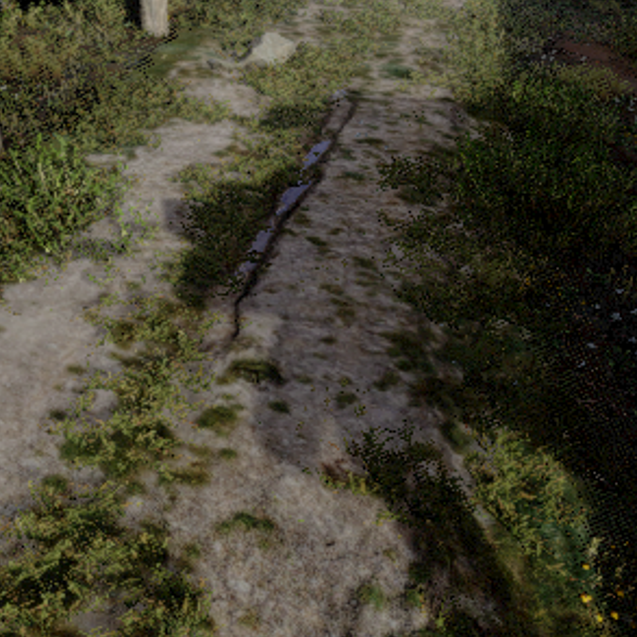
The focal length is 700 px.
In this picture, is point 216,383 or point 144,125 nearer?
point 216,383

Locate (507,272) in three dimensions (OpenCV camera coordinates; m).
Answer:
(1.53, -0.39, 5.76)

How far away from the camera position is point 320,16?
1070 cm

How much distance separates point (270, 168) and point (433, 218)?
1639 millimetres

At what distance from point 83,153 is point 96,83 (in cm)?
159

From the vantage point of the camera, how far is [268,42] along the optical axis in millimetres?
8621

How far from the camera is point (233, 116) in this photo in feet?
24.1

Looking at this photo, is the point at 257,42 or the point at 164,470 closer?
the point at 164,470

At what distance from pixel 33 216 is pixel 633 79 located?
8.97 meters

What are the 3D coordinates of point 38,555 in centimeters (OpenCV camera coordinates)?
(-131, 109, 324)

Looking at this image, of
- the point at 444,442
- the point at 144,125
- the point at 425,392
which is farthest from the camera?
the point at 144,125

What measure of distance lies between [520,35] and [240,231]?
783 centimetres

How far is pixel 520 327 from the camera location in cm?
523

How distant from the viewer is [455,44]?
10216 mm

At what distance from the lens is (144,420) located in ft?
12.9

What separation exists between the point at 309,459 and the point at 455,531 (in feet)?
2.78

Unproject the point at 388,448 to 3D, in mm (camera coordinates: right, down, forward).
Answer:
(384, 726, 4031)

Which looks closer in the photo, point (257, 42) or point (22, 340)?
point (22, 340)

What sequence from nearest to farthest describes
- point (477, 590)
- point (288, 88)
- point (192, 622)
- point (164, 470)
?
point (192, 622), point (477, 590), point (164, 470), point (288, 88)

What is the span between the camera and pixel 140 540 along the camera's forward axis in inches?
135

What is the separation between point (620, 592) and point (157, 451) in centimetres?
248

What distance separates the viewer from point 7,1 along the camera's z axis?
30.6ft

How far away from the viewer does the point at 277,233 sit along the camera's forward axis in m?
5.78
